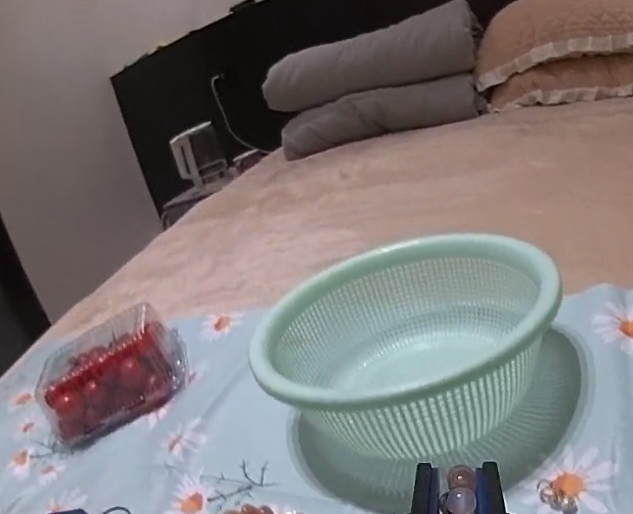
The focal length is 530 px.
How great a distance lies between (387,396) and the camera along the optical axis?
25.5cm

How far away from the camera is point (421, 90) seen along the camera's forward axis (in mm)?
1441

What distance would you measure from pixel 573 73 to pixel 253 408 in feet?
4.243

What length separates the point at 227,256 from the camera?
0.875m

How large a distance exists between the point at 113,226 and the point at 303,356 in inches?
84.87

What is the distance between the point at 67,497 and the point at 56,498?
17mm

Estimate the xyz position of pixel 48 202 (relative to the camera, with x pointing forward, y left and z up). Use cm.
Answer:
(204.2, 114.0, 26.8)

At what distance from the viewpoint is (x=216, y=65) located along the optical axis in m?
2.132

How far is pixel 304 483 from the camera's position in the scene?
1.085 ft

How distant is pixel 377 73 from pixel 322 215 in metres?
0.751

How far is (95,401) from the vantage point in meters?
0.495

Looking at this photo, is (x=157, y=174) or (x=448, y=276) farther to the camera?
(x=157, y=174)

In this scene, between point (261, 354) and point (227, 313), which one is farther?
point (227, 313)

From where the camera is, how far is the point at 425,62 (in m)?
1.404

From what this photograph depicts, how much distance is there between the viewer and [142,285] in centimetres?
93.3

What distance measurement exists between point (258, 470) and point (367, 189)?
2.151 ft

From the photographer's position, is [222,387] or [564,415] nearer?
[564,415]

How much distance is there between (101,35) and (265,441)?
2549 mm

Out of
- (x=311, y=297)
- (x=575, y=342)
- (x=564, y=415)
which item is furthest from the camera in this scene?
(x=311, y=297)

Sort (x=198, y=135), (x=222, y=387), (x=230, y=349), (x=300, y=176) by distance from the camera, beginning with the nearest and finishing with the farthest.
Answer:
(x=222, y=387) < (x=230, y=349) < (x=300, y=176) < (x=198, y=135)

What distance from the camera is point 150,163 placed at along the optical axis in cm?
247.2

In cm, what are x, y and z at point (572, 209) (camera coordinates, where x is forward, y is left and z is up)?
(58.1, -29.9, 6.4)

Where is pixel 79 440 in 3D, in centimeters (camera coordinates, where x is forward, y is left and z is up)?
(48.9, 25.4, -17.2)
